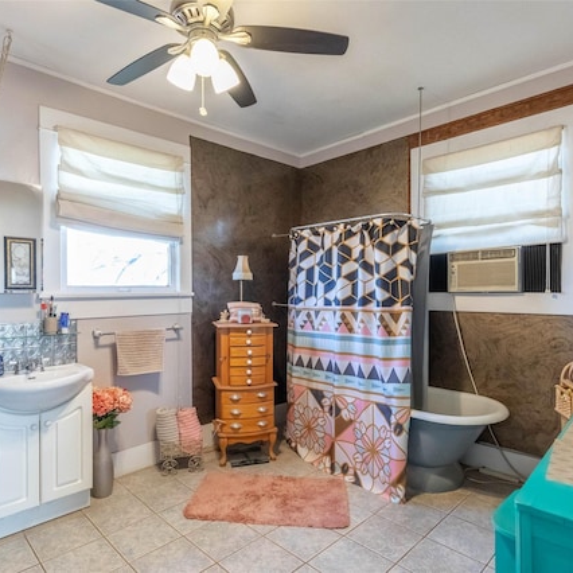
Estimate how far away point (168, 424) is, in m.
2.951
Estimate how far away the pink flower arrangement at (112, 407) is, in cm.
259.2
